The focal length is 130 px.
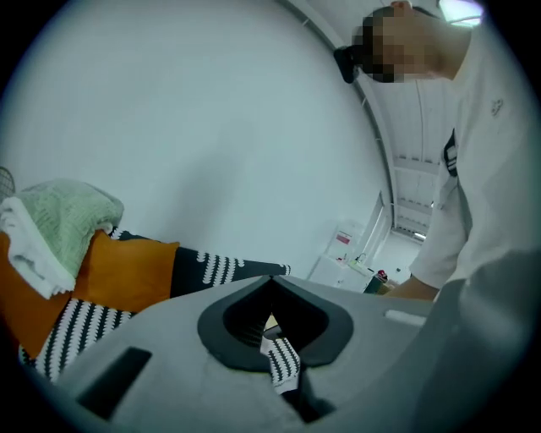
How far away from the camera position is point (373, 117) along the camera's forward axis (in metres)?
1.288

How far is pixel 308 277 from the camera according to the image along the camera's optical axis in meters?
1.421

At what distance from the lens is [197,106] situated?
18.61 inches

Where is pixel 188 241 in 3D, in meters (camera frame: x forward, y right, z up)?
(0.639, -0.473, -0.149)

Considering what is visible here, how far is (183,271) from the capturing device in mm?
577

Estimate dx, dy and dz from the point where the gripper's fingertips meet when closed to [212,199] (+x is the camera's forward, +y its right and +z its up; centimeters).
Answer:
(54.7, -33.1, 14.1)

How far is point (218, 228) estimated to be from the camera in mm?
717

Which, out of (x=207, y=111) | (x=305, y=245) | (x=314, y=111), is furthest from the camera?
(x=305, y=245)

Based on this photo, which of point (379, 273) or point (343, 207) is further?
point (379, 273)

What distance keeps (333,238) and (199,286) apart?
1.423m

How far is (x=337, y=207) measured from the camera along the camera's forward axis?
1.335m

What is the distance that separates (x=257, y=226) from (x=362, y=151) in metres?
1.660

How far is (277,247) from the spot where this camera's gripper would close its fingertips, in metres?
0.920

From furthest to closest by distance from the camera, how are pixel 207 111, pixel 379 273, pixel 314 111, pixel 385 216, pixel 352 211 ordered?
1. pixel 379 273
2. pixel 385 216
3. pixel 352 211
4. pixel 314 111
5. pixel 207 111

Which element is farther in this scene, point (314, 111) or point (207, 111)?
point (314, 111)

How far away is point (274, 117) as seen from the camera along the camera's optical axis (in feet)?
2.308

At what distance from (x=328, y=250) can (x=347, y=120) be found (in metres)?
1.502

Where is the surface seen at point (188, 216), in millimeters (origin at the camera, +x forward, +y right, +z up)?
(611, -447, -10)

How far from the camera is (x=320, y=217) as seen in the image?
3.966ft

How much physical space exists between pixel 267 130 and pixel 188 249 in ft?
2.794

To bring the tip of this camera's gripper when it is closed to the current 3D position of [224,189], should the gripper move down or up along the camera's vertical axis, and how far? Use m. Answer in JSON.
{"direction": "up", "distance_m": 0.199}

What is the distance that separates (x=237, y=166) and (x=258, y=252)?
0.608 metres

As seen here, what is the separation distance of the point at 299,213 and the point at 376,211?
102.42 inches

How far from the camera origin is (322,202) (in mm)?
1160

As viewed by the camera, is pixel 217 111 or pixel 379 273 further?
pixel 379 273

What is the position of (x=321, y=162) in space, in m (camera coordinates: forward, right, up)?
(1.019, 0.432, 0.454)

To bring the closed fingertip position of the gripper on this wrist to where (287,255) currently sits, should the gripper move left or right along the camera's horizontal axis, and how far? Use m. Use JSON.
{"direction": "right", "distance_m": 0.135}
